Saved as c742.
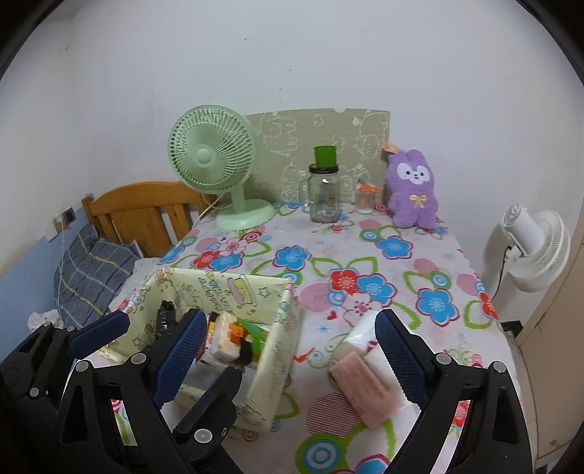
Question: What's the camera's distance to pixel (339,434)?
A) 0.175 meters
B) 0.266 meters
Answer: A

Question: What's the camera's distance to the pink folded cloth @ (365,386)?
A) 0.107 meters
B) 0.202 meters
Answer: B

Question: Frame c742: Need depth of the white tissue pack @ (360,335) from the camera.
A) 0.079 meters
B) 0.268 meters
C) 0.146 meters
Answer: B

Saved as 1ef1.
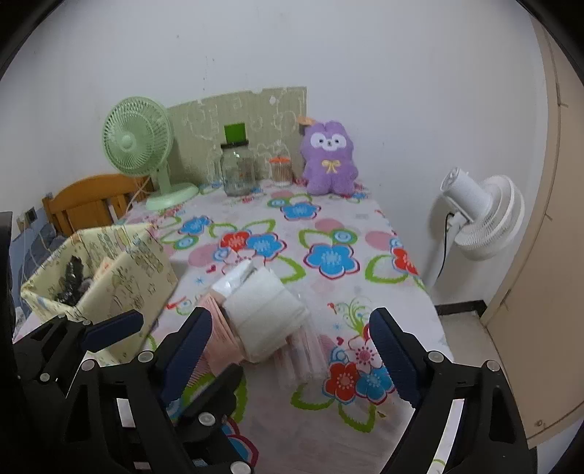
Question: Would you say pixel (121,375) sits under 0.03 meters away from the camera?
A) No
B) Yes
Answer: A

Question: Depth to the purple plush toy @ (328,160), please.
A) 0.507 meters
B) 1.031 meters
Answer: A

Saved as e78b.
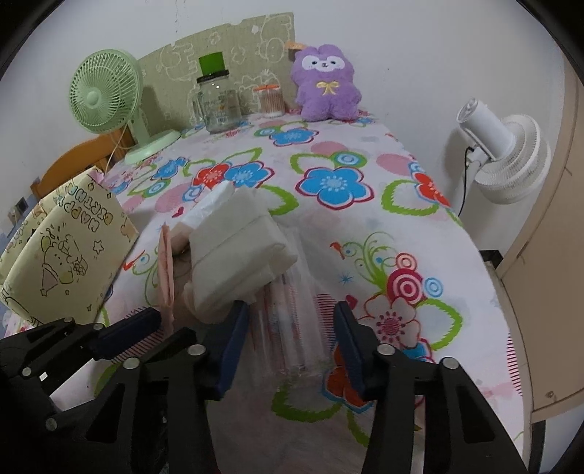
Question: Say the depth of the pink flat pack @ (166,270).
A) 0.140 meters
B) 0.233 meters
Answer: A

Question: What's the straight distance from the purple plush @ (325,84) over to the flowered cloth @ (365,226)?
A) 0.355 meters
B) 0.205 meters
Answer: A

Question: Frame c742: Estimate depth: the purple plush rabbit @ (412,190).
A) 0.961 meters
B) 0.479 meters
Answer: B

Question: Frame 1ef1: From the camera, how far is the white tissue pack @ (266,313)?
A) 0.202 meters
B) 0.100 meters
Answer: A

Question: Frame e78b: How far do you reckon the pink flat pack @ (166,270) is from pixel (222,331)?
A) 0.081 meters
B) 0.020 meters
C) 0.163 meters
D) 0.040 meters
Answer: A

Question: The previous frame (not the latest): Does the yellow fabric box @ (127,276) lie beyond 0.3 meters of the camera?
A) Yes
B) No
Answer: B

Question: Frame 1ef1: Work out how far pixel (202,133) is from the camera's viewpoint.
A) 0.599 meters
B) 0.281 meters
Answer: A

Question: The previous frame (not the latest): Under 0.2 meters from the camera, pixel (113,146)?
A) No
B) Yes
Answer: A

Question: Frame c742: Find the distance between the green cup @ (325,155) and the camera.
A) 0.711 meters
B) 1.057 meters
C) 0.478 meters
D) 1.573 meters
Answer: C

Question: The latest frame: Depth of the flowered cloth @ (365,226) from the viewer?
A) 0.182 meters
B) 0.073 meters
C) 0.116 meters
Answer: A

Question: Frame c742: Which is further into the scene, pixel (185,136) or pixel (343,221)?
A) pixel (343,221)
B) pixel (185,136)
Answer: A

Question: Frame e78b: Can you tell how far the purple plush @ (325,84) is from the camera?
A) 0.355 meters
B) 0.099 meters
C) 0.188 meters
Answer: A

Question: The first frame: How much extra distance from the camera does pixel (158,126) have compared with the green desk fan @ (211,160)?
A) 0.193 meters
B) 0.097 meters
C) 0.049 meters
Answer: A

